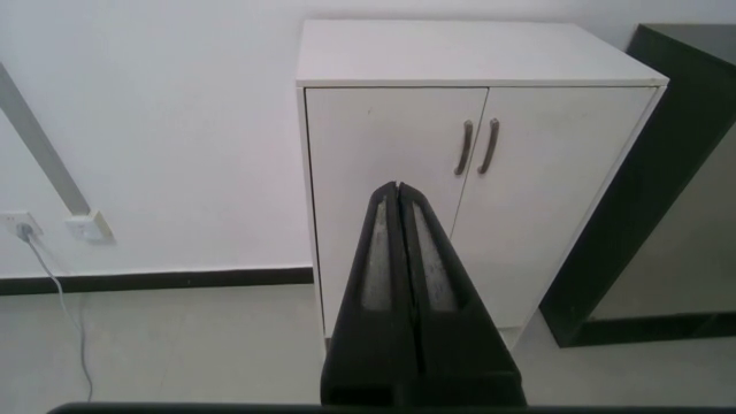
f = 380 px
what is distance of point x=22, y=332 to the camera 101.0 cm
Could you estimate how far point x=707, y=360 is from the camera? 105.6 cm
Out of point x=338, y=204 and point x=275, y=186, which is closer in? point x=338, y=204
